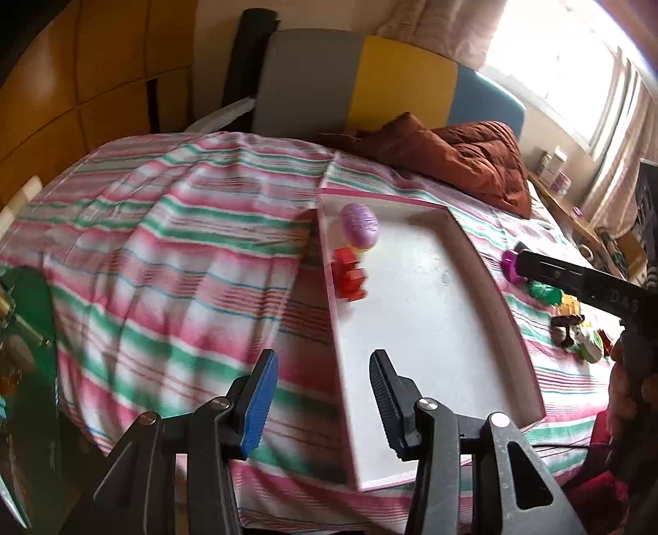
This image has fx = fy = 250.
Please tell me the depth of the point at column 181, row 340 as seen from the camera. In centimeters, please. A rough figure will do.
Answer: 17 centimeters
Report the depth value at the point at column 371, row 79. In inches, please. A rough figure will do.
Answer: 26 inches
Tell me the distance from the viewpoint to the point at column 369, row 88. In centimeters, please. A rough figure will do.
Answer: 69 centimeters
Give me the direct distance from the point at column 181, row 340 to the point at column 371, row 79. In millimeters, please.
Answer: 972 millimeters
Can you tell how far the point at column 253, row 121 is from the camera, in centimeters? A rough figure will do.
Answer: 82 centimeters
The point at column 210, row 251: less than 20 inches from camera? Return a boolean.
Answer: true
